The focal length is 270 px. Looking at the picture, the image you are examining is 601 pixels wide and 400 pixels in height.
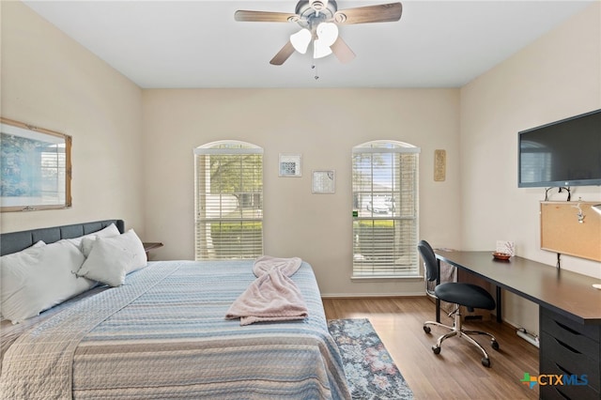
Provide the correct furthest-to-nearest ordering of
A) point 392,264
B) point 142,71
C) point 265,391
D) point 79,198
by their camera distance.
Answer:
1. point 392,264
2. point 142,71
3. point 79,198
4. point 265,391

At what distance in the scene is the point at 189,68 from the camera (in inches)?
123

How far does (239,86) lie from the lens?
368 centimetres

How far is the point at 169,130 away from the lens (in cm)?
373

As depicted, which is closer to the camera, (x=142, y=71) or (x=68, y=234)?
(x=68, y=234)

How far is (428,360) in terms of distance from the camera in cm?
235

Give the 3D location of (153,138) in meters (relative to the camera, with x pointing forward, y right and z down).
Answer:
(3.74, -2.03, -0.85)

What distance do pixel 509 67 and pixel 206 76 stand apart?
3.46 m

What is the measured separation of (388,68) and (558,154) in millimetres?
1855

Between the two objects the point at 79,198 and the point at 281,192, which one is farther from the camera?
the point at 281,192

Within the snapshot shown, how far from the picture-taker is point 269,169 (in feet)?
12.3

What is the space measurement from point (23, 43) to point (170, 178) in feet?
6.33

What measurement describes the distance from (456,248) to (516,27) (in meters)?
2.64

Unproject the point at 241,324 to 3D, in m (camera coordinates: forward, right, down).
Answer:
(1.59, -0.35, 0.73)

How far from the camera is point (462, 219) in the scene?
12.4 feet

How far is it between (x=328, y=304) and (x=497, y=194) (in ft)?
7.97

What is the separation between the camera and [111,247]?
2350 mm

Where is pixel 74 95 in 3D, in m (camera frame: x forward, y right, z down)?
(2.59, -2.16, -1.00)

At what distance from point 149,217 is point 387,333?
334 centimetres

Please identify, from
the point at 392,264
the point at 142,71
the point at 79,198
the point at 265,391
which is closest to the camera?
the point at 265,391

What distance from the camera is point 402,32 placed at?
246 cm

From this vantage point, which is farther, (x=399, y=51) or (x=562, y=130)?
(x=399, y=51)

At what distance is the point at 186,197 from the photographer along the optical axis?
148 inches
